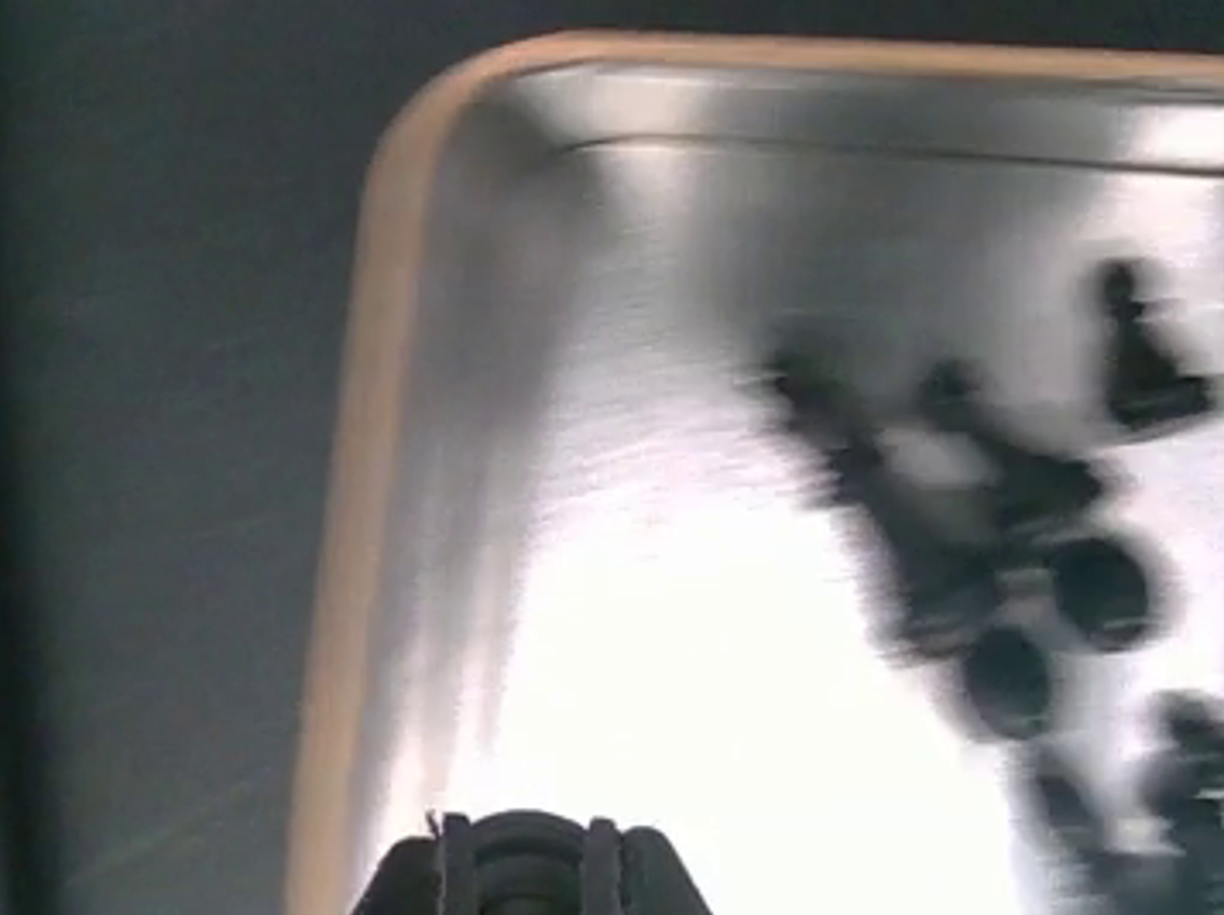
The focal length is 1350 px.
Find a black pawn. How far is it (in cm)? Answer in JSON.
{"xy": [1153, 395], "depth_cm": 17.4}
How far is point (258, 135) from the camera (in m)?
0.215
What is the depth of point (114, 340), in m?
0.221
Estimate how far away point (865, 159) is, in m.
0.191
